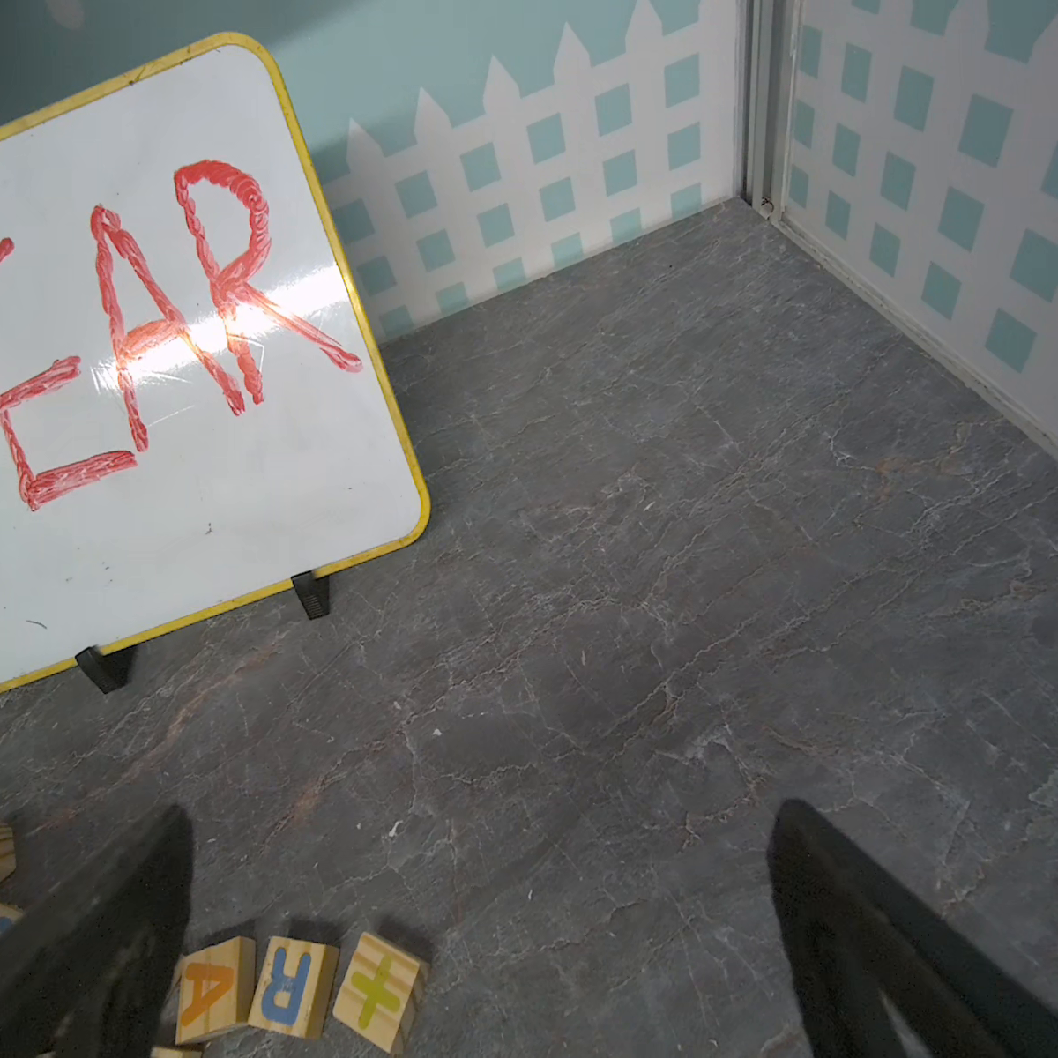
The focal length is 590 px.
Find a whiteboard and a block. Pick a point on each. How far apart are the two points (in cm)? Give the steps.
Whiteboard: pixel (169, 487), depth ≈ 37.0 cm
Block: pixel (298, 972), depth ≈ 25.9 cm
Offset across the image ≈ 23.3 cm
Depth offset = 37.0 - 25.9 = 11.1 cm
Distance = √(offset across the image² + depth offset²) = √(23.3² + 11.1²) = 25.8 cm
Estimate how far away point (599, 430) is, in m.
0.419
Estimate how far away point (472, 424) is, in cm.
46.0
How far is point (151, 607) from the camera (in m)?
0.388
